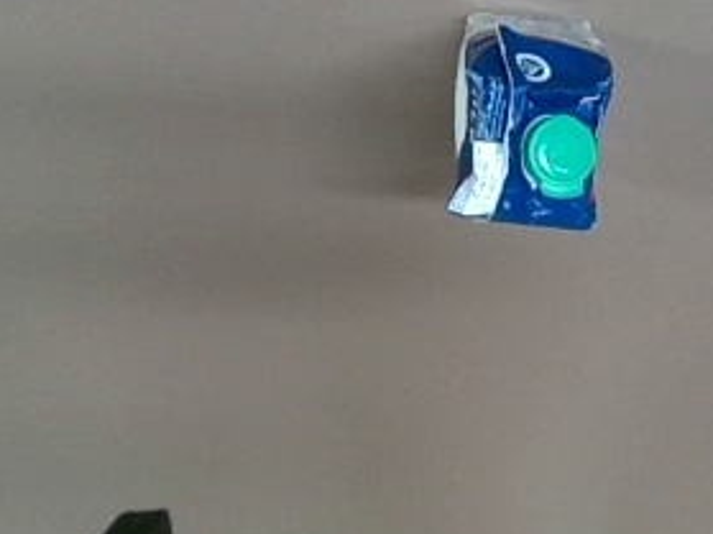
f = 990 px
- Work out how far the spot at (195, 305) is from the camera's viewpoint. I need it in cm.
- Approximately 68.3 centimeters.
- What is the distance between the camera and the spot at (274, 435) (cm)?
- Around 70.8 centimeters.
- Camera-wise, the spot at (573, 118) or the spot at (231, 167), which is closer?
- The spot at (573, 118) is closer to the camera.
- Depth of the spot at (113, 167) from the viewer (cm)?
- About 65.9 centimeters.
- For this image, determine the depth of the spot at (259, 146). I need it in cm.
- Somewhere near 64.1 centimeters.
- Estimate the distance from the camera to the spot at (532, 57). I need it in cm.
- It's about 43.3 centimeters away.
